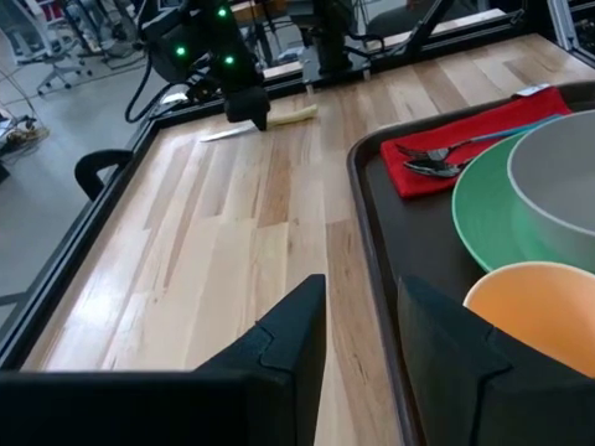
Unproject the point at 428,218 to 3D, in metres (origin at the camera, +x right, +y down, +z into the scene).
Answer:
(0.137, -0.005, 0.409)

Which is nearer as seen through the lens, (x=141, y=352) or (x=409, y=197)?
(x=141, y=352)

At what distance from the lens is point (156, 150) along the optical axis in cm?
75.3

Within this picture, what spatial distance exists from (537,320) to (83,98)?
199.37 inches

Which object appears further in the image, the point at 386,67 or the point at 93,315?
the point at 386,67

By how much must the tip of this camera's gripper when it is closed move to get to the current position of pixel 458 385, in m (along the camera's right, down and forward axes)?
(0.008, 0.008, -0.043)

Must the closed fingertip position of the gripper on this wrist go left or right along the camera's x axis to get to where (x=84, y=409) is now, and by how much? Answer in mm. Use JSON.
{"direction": "left", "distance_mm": 38}

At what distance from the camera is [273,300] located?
0.39 m

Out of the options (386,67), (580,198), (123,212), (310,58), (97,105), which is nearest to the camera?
(580,198)

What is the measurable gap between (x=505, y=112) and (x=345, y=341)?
0.36 m

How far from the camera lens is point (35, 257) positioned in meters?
2.33

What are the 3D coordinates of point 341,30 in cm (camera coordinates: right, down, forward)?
(7.9, -34.2, 70.7)

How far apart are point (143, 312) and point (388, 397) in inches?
10.75

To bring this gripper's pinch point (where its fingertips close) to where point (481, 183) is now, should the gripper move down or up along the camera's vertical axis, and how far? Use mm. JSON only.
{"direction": "up", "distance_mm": 59}

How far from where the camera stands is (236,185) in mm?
579

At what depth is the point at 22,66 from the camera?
186.80 inches

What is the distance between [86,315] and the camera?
17.99 inches

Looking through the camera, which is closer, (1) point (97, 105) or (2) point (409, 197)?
(2) point (409, 197)

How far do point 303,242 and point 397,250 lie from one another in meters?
0.11

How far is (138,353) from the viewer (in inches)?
15.41

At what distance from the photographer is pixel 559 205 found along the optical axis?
0.35 meters

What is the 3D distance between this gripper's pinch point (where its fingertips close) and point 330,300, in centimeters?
26.7

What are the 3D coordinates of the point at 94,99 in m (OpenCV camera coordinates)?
(-2.080, -1.273, 4.316)

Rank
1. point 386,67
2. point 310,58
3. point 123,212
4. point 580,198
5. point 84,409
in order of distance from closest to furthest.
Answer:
point 84,409 → point 580,198 → point 123,212 → point 386,67 → point 310,58

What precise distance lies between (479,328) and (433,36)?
0.81m

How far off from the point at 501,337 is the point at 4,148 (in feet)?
14.97

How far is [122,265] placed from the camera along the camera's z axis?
51.0cm
